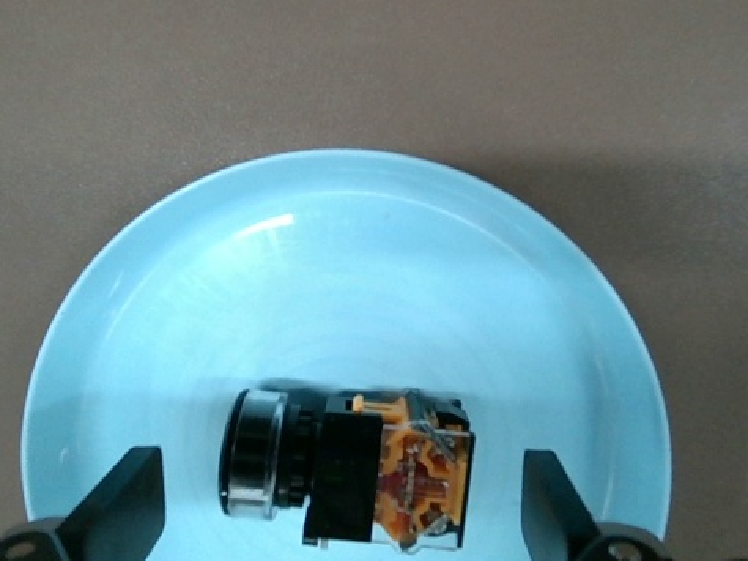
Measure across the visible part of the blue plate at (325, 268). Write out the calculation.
Actual size ≈ 17.7 cm
Opposite edges: (30, 386), (659, 386)
Apparent size = 659 - 30 = 629 px
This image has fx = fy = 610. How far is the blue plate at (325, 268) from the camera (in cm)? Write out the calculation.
Distance = focal length · actual size / apparent size = 610 · 17.7 / 629 = 17.2 cm
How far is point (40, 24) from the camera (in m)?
0.183
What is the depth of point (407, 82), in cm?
18.1
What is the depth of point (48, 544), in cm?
10.6
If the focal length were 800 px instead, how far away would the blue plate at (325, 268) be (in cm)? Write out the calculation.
Distance = focal length · actual size / apparent size = 800 · 17.7 / 629 = 22.5 cm
